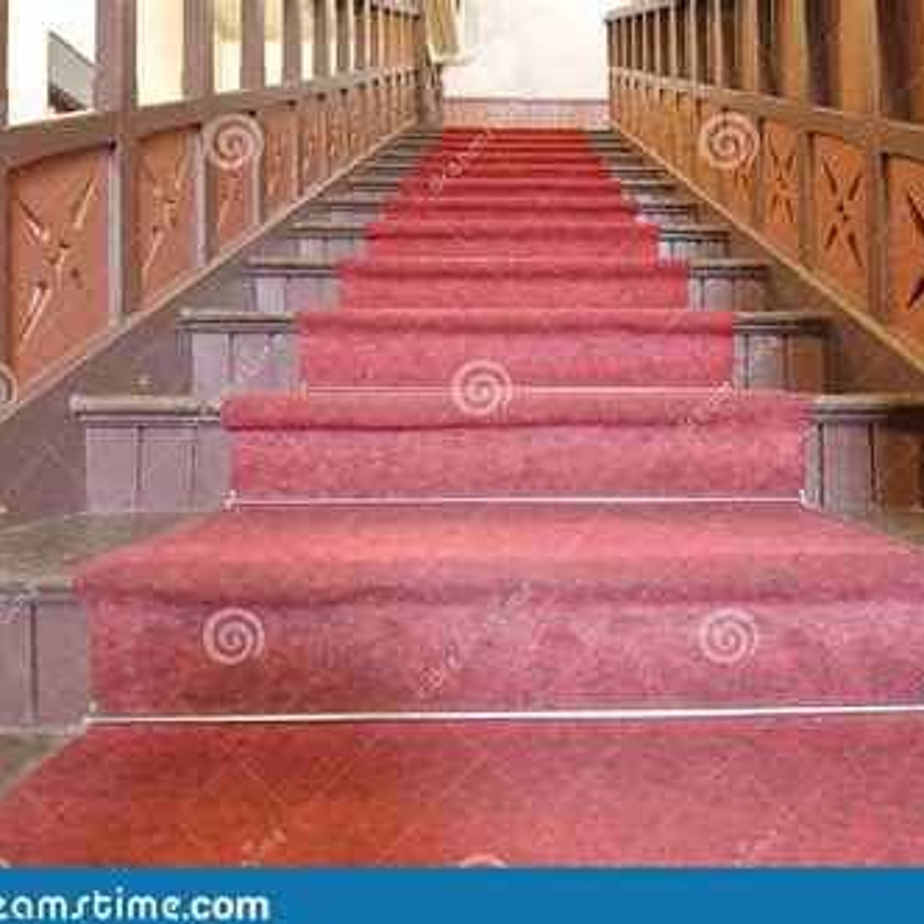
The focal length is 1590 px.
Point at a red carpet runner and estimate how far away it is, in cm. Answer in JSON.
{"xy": [521, 591], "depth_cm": 206.9}
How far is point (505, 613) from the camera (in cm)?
207.9
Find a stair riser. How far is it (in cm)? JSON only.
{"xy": [59, 660], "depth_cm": 206.2}
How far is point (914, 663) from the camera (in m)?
2.095
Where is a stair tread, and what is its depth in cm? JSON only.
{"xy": [212, 404], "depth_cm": 250.6}
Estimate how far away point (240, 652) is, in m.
2.069
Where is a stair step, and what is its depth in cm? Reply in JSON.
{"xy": [198, 449], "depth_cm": 252.3}
